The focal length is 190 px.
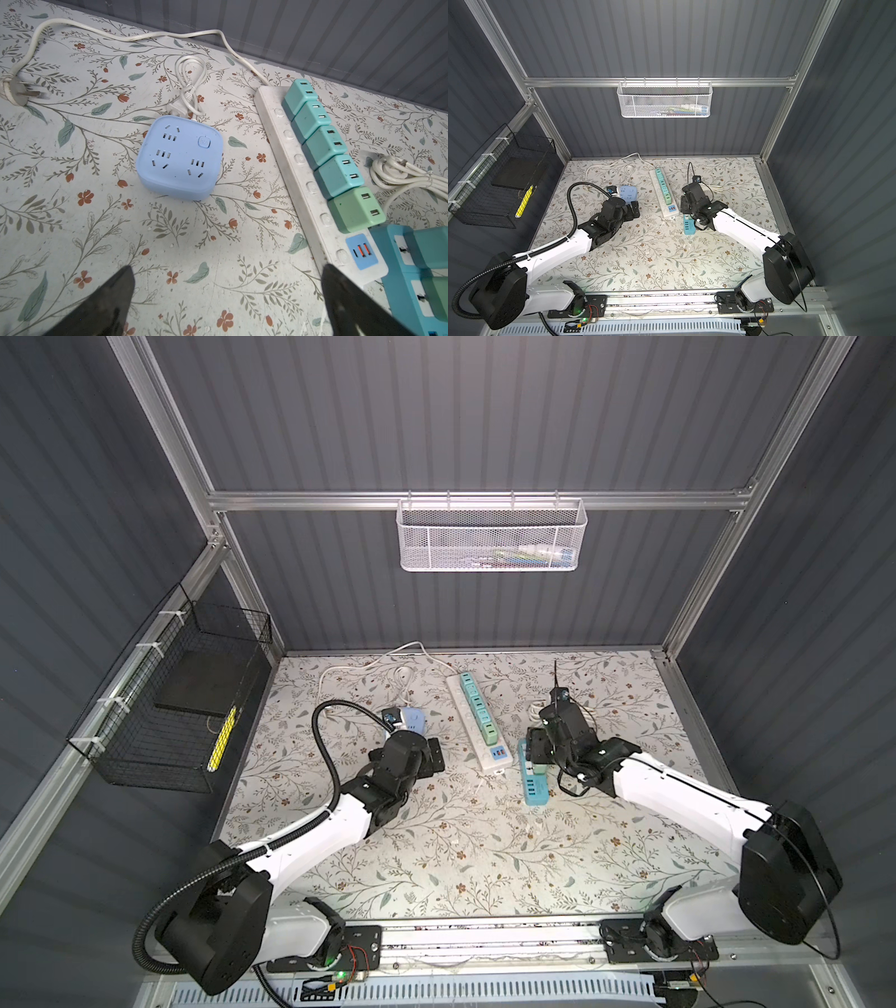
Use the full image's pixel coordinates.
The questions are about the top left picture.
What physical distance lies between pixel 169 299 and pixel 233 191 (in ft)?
0.44

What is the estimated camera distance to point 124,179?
0.24 m

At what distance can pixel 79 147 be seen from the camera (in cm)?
24.3

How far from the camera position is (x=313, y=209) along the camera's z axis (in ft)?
0.80

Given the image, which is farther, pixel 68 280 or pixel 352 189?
pixel 352 189

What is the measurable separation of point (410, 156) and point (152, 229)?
50.7cm

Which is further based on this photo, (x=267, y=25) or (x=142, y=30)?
(x=267, y=25)

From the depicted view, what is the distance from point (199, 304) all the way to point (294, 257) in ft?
0.41

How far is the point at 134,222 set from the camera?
218 millimetres

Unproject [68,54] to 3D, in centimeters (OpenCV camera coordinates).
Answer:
(-24.8, -17.1, 30.8)

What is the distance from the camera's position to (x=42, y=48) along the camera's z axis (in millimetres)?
301

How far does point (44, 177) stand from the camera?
8.62 inches

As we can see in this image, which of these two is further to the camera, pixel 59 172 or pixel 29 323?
pixel 59 172

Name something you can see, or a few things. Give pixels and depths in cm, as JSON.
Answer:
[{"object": "white strip", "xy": [286, 151], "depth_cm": 27.7}, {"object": "light-blue cube socket", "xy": [181, 158], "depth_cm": 23.2}]

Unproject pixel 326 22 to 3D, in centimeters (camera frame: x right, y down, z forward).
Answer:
(21.5, -28.3, 38.8)

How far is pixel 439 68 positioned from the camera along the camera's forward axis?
446mm

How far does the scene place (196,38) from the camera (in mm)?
430

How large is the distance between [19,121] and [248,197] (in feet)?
1.00
